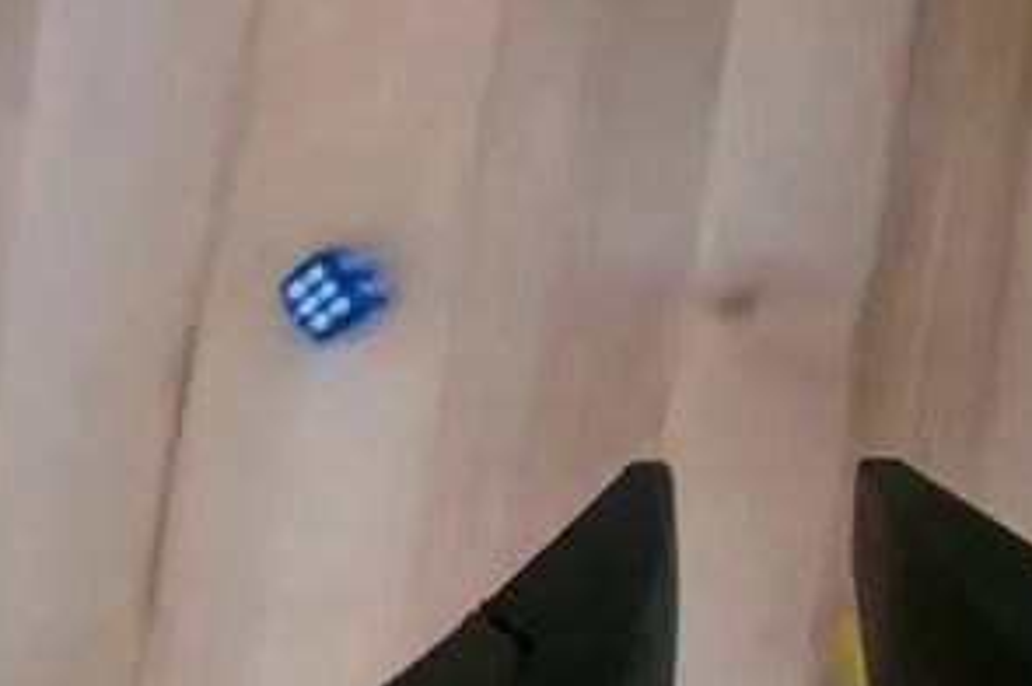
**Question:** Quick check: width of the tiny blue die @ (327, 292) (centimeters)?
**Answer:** 2.0 centimeters

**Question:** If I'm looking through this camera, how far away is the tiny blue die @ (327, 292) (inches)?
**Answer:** 8.0 inches

